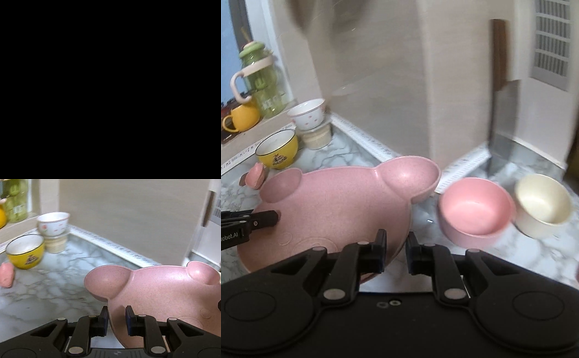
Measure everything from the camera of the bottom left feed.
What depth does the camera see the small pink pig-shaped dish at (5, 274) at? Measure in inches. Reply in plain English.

The distance from the camera to the small pink pig-shaped dish at (5, 274) is 12.6 in.

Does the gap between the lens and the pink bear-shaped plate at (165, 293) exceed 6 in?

yes

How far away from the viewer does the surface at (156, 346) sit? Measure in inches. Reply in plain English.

The surface at (156, 346) lies at roughly 2.3 in from the camera.

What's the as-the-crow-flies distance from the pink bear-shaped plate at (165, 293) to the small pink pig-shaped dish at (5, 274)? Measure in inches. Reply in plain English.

In the real scene, the pink bear-shaped plate at (165, 293) and the small pink pig-shaped dish at (5, 274) are separated by 15.9 in, point to point.

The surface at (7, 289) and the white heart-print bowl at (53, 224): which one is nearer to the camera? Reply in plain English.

Comparing the surface at (7, 289) with the white heart-print bowl at (53, 224), the nearer to the camera is the surface at (7, 289).

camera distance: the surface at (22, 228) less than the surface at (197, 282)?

no

